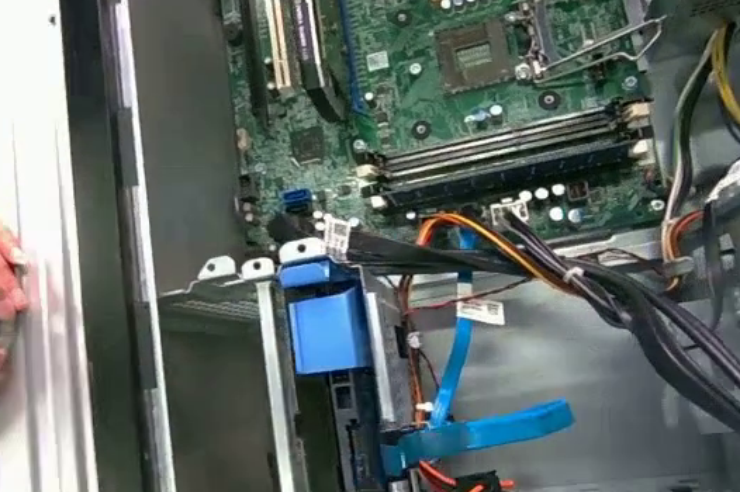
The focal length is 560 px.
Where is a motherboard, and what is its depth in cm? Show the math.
Location: (404, 90)
Edges: (233, 105), (647, 93)
Size in pixels = √((647 - 233)² + (105 - 93)²) = 414 px
True size ≈ 25.6 cm
Distance from the camera = focal length · true size / size in pixels = 560 · 25.6 / 414 = 34.6 cm
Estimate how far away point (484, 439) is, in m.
0.172
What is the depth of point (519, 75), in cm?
33.1
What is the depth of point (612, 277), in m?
0.256
